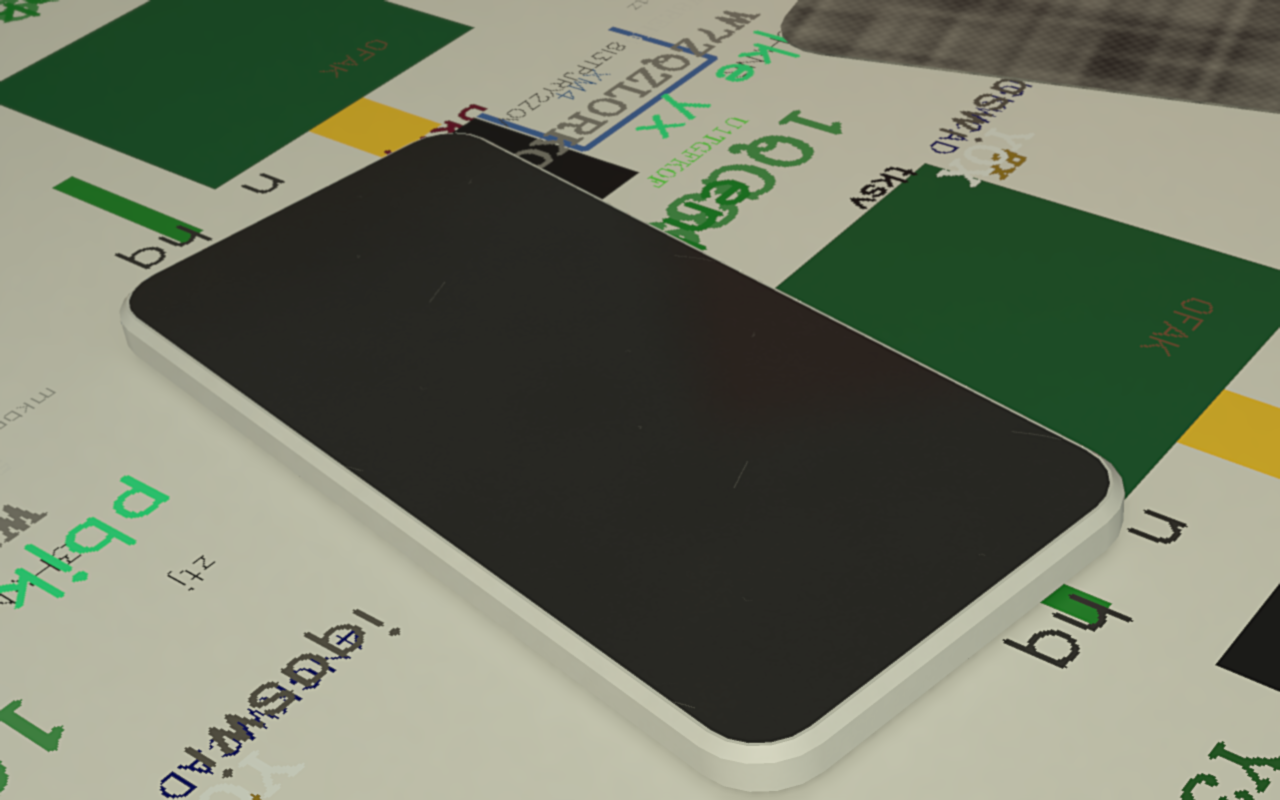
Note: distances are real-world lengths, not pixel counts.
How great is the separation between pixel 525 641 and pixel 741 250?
10.0 centimetres

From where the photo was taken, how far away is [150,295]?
13.96 inches

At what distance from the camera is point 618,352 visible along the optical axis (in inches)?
12.93

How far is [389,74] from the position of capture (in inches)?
16.79

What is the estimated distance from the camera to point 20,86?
0.44m

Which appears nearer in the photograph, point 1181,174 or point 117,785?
point 117,785

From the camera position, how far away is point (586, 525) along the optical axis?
0.972ft

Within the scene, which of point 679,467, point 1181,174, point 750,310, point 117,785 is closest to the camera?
point 117,785

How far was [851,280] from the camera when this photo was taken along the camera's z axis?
0.35 m

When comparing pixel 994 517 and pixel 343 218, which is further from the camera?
pixel 343 218

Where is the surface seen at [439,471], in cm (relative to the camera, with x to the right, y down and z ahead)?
(-2.9, 1.0, 30.9)

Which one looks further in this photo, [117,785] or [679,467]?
[679,467]

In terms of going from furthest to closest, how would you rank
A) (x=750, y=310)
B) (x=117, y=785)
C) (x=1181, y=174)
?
1. (x=1181, y=174)
2. (x=750, y=310)
3. (x=117, y=785)

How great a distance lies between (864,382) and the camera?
12.44 inches

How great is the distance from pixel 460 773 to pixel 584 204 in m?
0.12

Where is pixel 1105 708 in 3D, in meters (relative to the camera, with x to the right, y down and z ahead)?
(0.059, 0.039, 0.270)

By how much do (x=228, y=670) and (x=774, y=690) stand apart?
0.08 meters

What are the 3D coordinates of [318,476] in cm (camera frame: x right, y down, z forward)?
(-4.8, 1.1, 31.7)

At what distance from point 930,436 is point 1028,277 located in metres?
0.06

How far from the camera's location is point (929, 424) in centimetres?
30.7

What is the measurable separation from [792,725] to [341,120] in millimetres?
194

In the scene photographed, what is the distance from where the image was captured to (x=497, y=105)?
412 mm

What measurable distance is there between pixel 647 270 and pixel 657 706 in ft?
0.32
